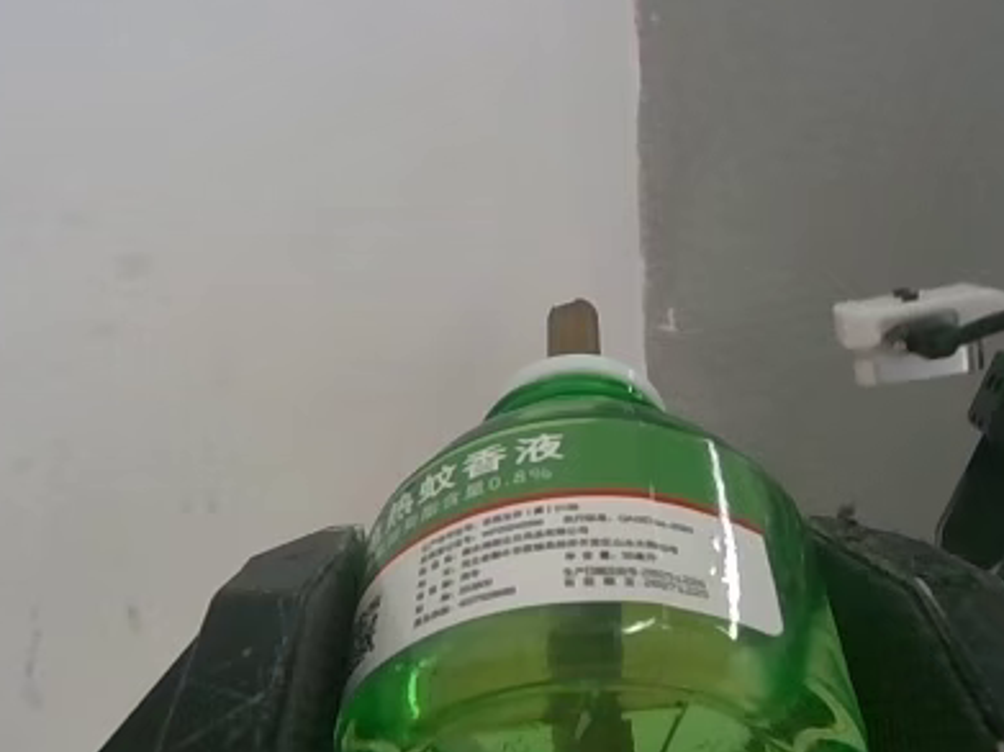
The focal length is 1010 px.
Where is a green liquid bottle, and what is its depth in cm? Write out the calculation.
Location: (597, 722)
Opposite edges: (343, 707), (819, 588)
Apparent size = √((819 - 343)² + (707 - 588)²) = 491 px
True size ≈ 3.7 cm
Depth = focal length · true size / apparent size = 1010 · 3.7 / 491 = 7.6 cm
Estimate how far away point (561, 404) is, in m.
0.088
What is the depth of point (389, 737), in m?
0.073
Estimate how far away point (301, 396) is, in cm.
28.3
